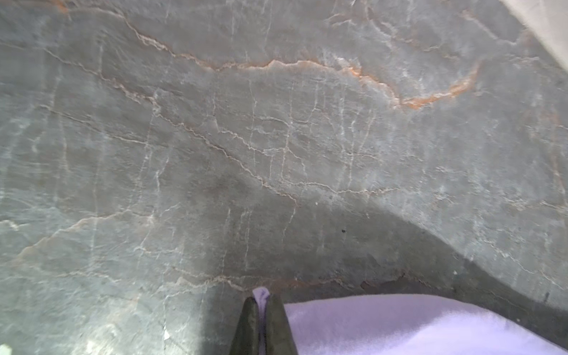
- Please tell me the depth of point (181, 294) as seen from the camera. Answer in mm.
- ~128 mm.
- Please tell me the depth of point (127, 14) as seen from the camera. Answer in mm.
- ~115 mm.
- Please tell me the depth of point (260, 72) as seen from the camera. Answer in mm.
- ~139 mm.
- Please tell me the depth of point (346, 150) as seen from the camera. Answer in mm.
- ~160 mm.
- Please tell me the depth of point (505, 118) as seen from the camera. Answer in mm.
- ~209 mm.
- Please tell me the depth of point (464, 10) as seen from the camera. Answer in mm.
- ~190 mm.
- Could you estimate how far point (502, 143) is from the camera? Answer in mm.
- ~209 mm.
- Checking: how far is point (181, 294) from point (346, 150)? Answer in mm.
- ~127 mm.
